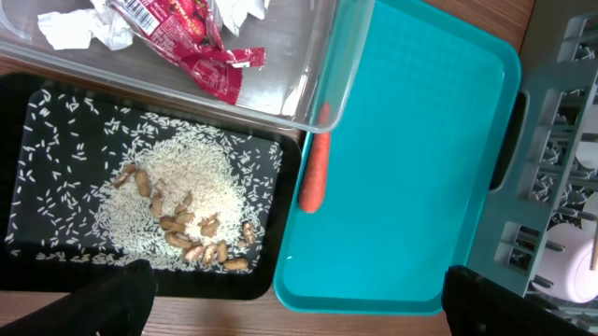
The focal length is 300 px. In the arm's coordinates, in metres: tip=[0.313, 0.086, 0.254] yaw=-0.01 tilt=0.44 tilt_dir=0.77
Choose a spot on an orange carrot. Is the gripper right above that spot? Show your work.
Orange carrot: at (314, 177)
Where the gripper would land: (224, 165)
Offset right in the picture: about 0.099 m
Offset up in the picture: about -0.014 m
Picture right, in the arm's axes = (cos(yaw), sin(yaw)) = (cos(-0.01), sin(-0.01)) = (1.000, -0.010)
Picture up, in the arm's axes = (-sin(yaw), cos(yaw)) = (0.010, 1.000)
Move = offset right * picture right + offset up * picture up = 0.099 * (1.000, -0.010) + (-0.014) * (0.010, 1.000) = (0.099, -0.015) m
Target = tip + move = (0.313, 0.086) + (0.099, -0.015) = (0.412, 0.071) m
Distance to move = sqrt(0.099^2 + (-0.015)^2) = 0.100 m
Lined up (within 0.02 m)? 0.100 >= 0.02, so no
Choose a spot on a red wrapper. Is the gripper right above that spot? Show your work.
Red wrapper: at (192, 47)
Where the gripper would land: (224, 165)
Offset right in the picture: about -0.030 m
Offset up in the picture: about 0.116 m
Picture right, in the arm's axes = (cos(yaw), sin(yaw)) = (cos(-0.01), sin(-0.01)) = (1.000, -0.010)
Picture up, in the arm's axes = (-sin(yaw), cos(yaw)) = (0.010, 1.000)
Move = offset right * picture right + offset up * picture up = -0.030 * (1.000, -0.010) + 0.116 * (0.010, 1.000) = (-0.029, 0.116) m
Target = tip + move = (0.313, 0.086) + (-0.029, 0.116) = (0.284, 0.202) m
Distance to move = sqrt((-0.029)^2 + 0.116^2) = 0.120 m
Lined up (within 0.02 m)? 0.120 >= 0.02, so no
